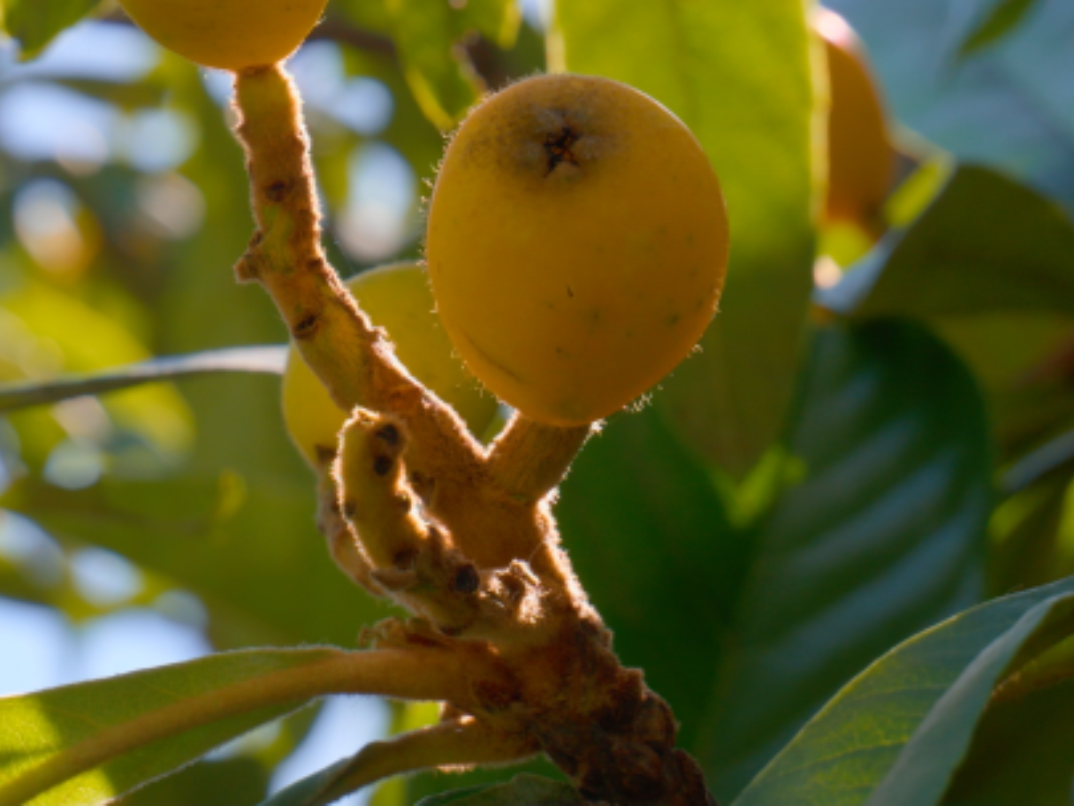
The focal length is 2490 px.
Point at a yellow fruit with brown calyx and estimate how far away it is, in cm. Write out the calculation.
Location: (574, 245)
Opposite edges: (571, 425), (576, 78)
Apparent size = √((576 - 571)² + (425 - 78)²) = 347 px
Actual size ≈ 3.8 cm
Distance from the camera = focal length × actual size / apparent size = 2490 × 3.8 / 347 = 27.3 cm
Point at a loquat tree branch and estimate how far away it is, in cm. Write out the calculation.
Location: (316, 279)
Opposite edges: (237, 78), (454, 481)
Apparent size = √((454 - 237)² + (481 - 78)²) = 458 px
Actual size ≈ 5.5 cm
Distance from the camera = focal length × actual size / apparent size = 2490 × 5.5 / 458 = 29.9 cm
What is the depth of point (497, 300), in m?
0.273
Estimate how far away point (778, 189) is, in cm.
43.2
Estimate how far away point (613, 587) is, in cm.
47.2
